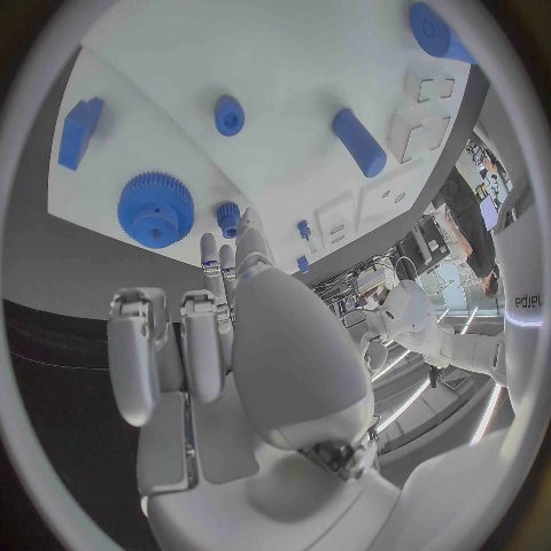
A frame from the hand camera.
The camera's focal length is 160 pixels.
Prompt: What's the straight distance from the spot at (251, 180) over to the spot at (405, 209)? Answer in cm. Digits only.
Response: 34.0

Prompt: Report the depth value at the spot at (251, 180). Answer in cm. Digits only.
Response: 10.4

Prompt: how far away is the spot at (393, 192) from the spot at (266, 187)
Answer in cm. Digits only.
Response: 19.4

Prompt: Which is farther from the spot the photo was taken from, the spot at (299, 179) or the spot at (405, 209)?
Response: spot at (405, 209)

Prompt: How far is the spot at (393, 192) from me, looking through this camera? Answer in cm. Digits only.
Response: 17.2

Prompt: Between the spot at (173, 139) and the spot at (266, 187), which is at greater depth?
Response: spot at (266, 187)

Prompt: what depth is the spot at (323, 224) at
Answer in cm. Digits only.
Response: 19.5

Prompt: Calculate the distance from the spot at (173, 139) to the spot at (323, 224). Answer in cm. Digits only.
Response: 18.0

